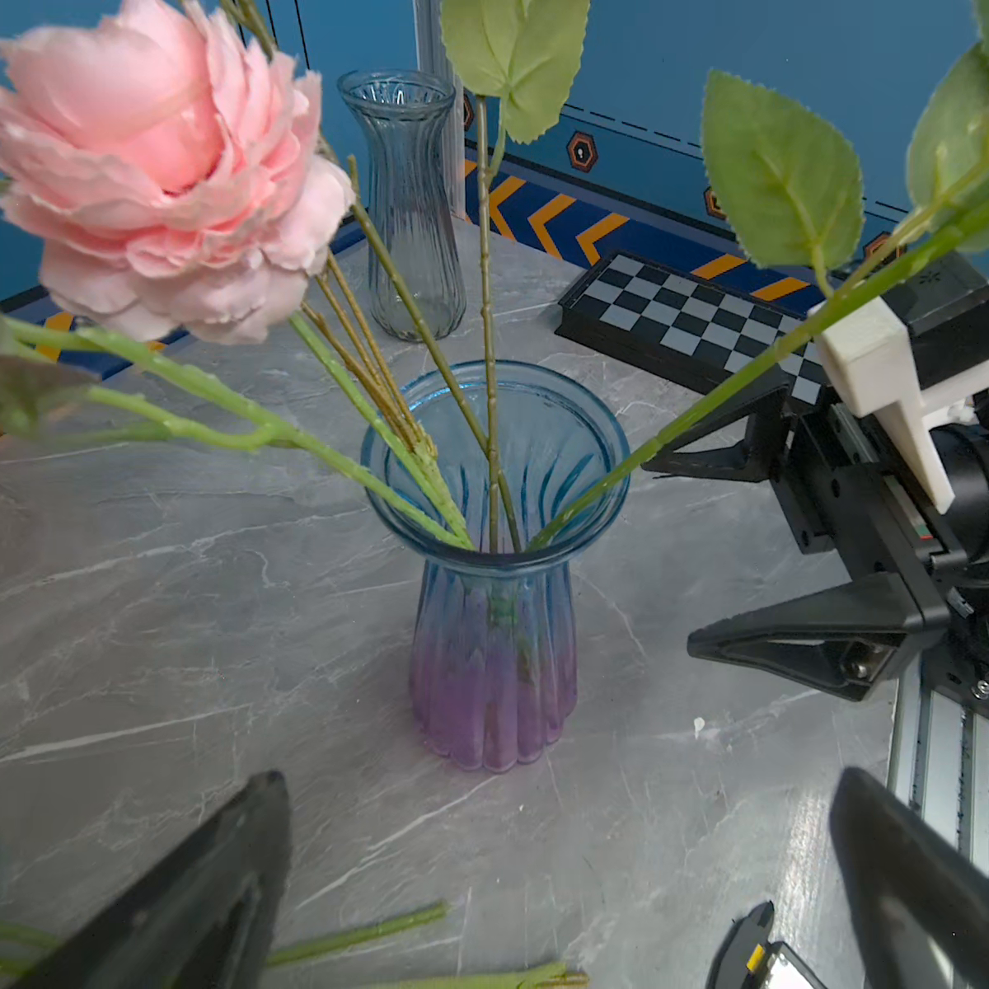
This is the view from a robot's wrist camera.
In the wrist camera image, what side-to-side and up-down translation aligns the tool tip with the stem at (311, 949)? In centimeters, please. Number only. Count right and down as positive.
[-12.5, 23.5]
Does the vase at (493, 671) lie closer than 10 cm to the tips of the claw? (Y/N)
N
How far in front of the end effector tip, along its axis, is the stem at (311, 949)? In centimeters, please. Number only.
9.2
